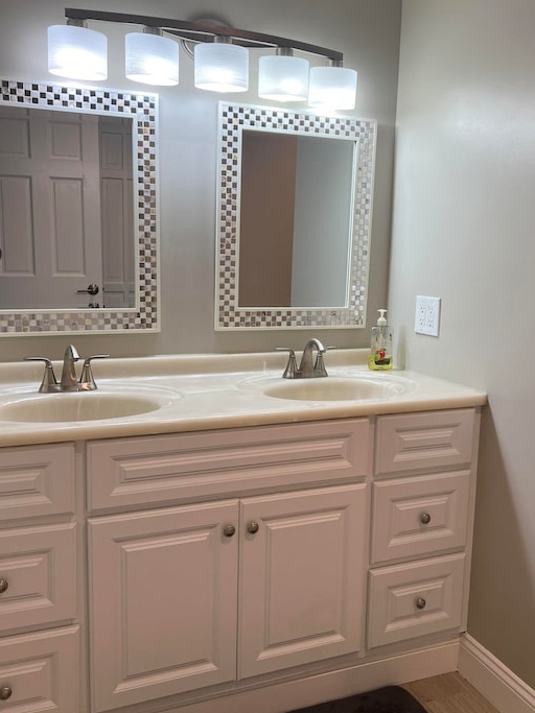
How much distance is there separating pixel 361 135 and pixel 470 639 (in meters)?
1.66

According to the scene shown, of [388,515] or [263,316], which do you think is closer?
[388,515]

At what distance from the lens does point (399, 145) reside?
2.26 m

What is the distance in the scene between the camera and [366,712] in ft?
6.04

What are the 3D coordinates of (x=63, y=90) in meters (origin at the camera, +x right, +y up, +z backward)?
(-0.58, 0.76, -1.86)

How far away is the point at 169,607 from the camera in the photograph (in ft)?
5.34

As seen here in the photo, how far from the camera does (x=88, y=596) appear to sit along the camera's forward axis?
1559mm

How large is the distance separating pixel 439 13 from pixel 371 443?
137 centimetres

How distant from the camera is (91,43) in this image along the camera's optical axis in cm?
177

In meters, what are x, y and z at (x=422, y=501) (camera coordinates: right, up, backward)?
(0.45, -0.42, -1.89)

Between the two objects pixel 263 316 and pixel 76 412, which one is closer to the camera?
pixel 76 412

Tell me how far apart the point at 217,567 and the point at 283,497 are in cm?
24

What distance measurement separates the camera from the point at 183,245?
2078 mm

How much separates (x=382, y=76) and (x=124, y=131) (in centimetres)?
93

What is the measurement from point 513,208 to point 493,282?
0.70 ft

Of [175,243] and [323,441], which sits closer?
[323,441]

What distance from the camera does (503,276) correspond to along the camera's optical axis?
182cm

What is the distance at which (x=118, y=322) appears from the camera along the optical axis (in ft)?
6.65

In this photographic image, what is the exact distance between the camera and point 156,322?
2073 millimetres

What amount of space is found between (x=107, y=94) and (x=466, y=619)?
75.1 inches

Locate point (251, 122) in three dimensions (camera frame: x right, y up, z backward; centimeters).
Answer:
(-5, 75, -208)
